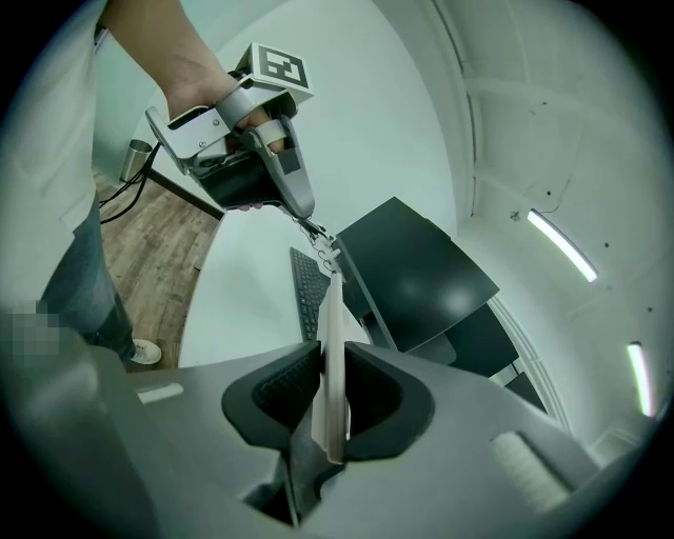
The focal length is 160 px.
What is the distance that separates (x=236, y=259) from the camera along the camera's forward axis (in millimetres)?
317

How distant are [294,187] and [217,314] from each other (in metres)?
0.223

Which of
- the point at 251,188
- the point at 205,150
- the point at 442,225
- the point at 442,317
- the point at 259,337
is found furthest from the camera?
the point at 442,225

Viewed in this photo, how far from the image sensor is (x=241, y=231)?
0.388m

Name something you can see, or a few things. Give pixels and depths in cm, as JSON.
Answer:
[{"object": "calculator", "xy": [331, 357], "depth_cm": 8.7}]

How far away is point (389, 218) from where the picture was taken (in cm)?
58.6

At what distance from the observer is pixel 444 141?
4.834 ft

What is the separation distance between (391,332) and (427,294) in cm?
13.8

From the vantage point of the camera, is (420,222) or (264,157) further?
(420,222)

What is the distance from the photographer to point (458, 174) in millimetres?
1887

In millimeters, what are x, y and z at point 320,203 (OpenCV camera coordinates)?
(-171, -664, 1609)

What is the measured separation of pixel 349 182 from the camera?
1543 mm

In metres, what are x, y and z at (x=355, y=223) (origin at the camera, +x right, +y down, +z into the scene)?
(0.080, -0.186, 0.671)

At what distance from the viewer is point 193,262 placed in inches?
36.83

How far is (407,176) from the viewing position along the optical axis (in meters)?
1.681

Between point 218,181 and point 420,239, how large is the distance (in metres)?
0.518

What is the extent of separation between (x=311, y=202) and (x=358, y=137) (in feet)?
5.248

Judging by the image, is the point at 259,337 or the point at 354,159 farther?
the point at 354,159
